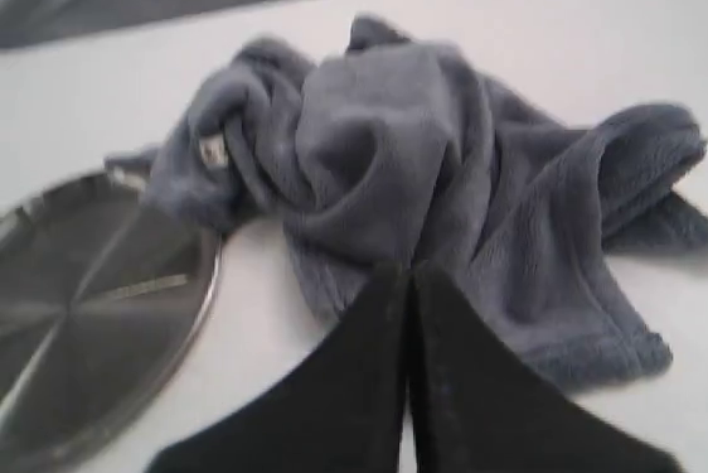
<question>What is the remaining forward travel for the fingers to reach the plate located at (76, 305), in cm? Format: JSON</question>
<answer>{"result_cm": 30.0}</answer>
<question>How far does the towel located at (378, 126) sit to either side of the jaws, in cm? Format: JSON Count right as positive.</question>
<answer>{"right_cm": -1.3}</answer>
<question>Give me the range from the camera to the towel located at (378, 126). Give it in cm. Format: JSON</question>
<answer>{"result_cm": 36.9}</answer>
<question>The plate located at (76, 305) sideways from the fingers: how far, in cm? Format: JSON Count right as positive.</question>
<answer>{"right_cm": -23.9}</answer>
